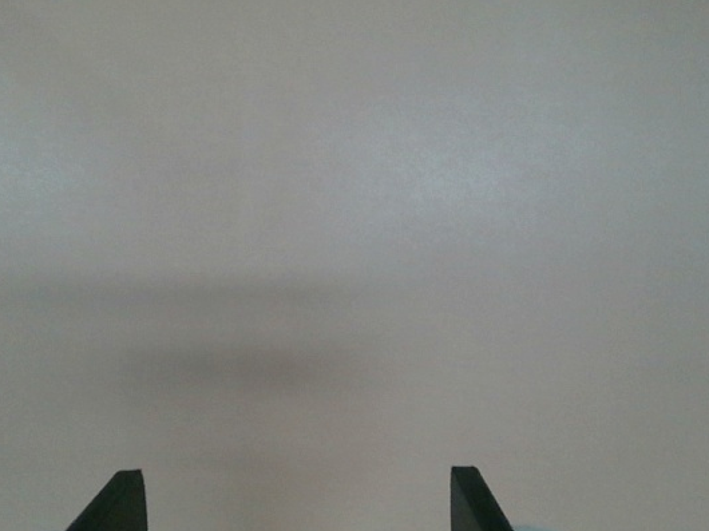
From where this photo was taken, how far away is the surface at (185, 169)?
Approximately 59.1 centimetres.
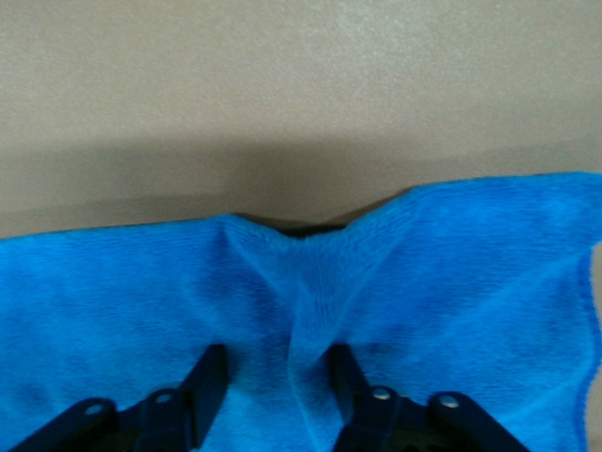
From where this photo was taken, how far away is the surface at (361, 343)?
Approximately 14.1 centimetres.
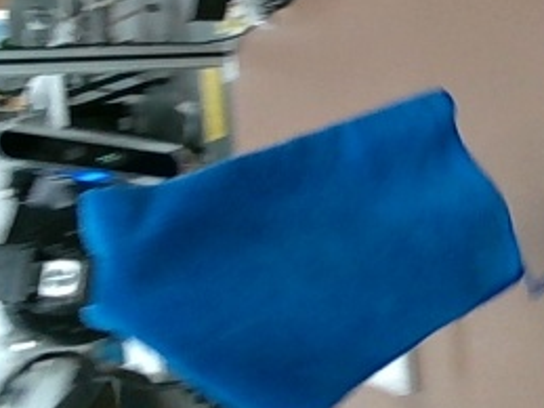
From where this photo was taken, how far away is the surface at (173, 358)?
Approximately 39.6 centimetres.
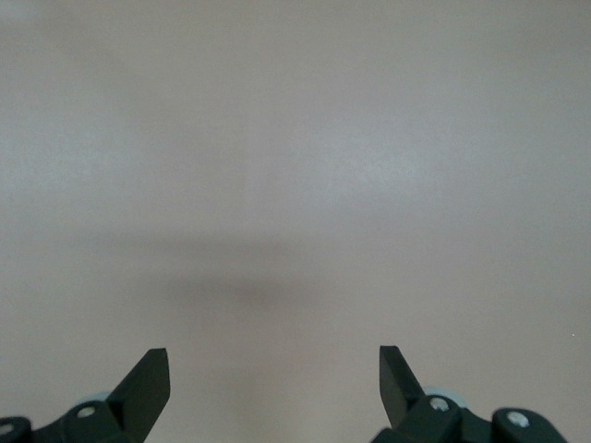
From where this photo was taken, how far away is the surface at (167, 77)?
Approximately 61.6 centimetres.
